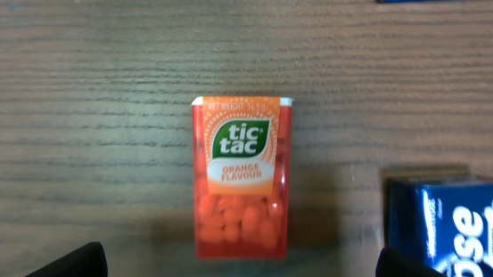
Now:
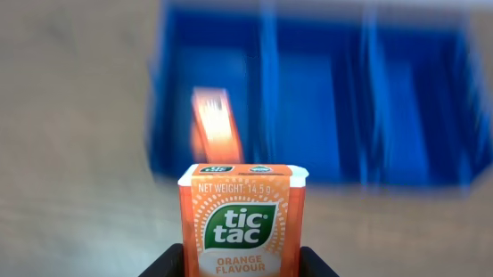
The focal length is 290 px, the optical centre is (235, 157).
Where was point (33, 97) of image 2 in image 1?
out of view
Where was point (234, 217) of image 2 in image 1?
moved
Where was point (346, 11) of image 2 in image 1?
out of view
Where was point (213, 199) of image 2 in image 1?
moved
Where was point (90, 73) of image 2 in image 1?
out of view
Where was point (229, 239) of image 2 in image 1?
moved
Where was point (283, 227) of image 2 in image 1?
moved
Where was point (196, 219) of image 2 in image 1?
moved
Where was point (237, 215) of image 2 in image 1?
moved
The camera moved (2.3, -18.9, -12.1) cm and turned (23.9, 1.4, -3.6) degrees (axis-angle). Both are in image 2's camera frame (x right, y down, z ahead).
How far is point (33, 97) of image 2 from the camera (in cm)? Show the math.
Same point in image 1: out of view, so can't triangulate
Depth by eye ≈ 31.6 cm
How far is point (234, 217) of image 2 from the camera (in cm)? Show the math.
Same point in image 1: it moved, so can't triangulate
Depth by eye ≈ 7.8 cm
